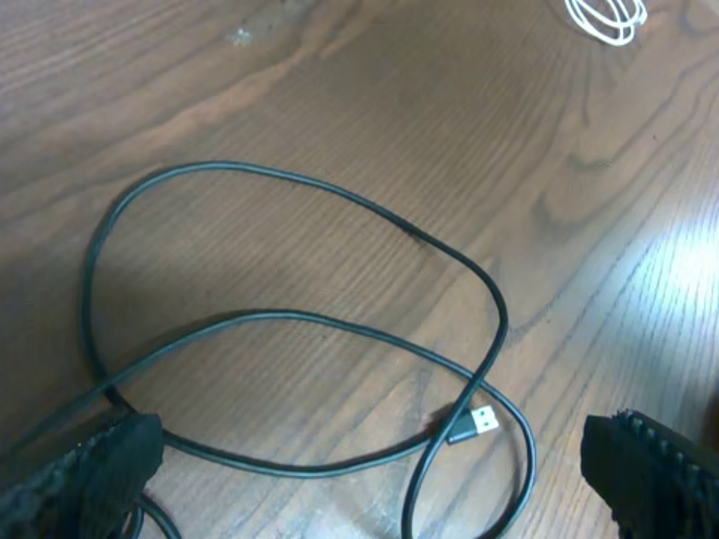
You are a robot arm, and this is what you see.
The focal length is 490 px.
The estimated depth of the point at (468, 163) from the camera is 348 mm.
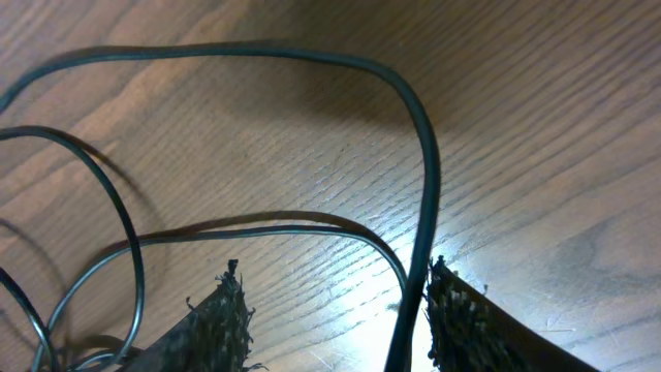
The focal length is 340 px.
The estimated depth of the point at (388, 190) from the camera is 173 mm.
